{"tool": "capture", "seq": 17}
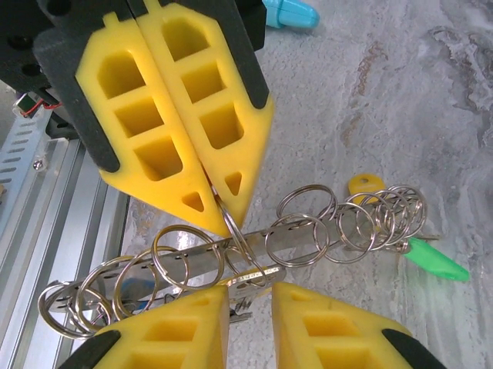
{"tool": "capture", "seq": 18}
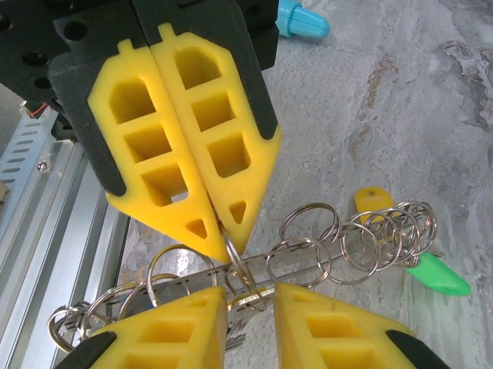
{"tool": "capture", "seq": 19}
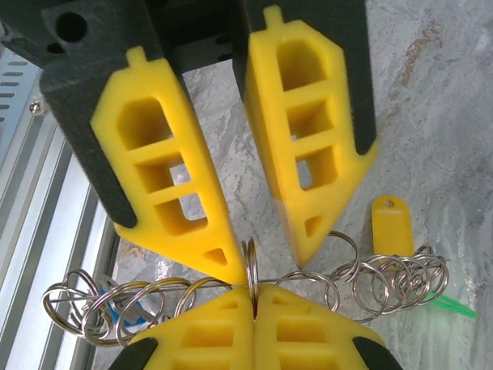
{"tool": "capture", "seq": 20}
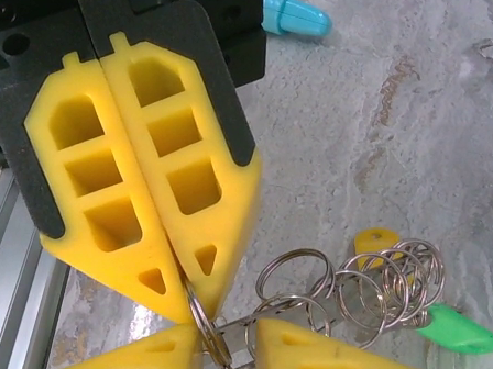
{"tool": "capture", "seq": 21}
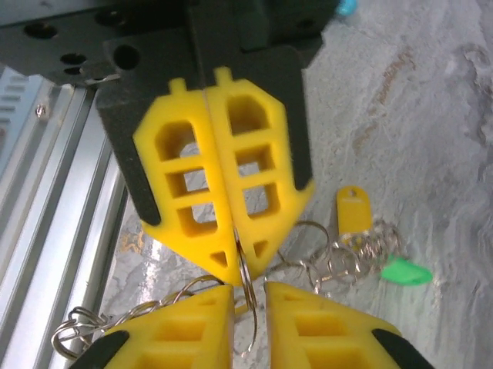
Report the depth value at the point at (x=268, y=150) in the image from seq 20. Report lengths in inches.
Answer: 10.7 in
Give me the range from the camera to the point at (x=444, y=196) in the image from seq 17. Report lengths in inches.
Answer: 7.5 in
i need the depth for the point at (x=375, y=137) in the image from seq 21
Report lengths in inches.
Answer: 9.2 in
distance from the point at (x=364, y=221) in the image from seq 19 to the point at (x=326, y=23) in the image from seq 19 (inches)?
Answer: 6.0 in
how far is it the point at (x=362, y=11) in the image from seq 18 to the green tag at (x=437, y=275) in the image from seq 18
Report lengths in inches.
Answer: 11.1 in
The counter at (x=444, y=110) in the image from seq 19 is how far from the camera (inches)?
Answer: 8.7 in
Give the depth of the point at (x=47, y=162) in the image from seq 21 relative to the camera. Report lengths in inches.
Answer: 9.1 in
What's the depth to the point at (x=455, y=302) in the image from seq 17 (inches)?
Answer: 6.3 in
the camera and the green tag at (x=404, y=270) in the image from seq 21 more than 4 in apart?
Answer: Yes
